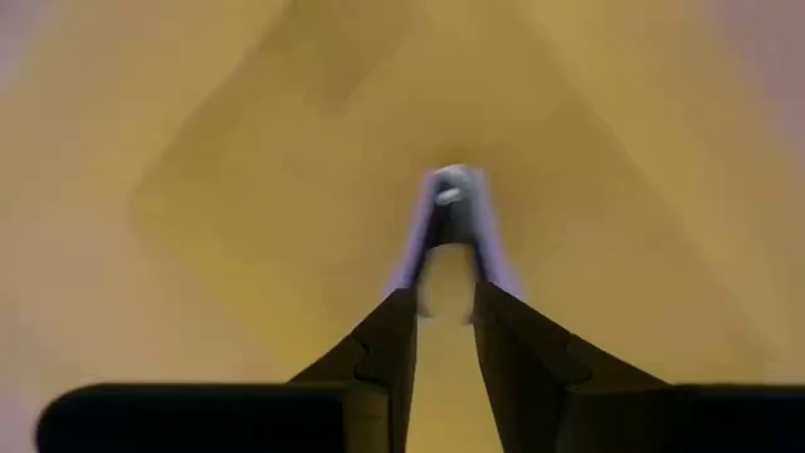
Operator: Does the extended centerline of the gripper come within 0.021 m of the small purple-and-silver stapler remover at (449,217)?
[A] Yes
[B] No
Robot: [A]
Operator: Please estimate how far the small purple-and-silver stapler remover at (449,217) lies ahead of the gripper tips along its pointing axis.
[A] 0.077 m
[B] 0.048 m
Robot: [B]
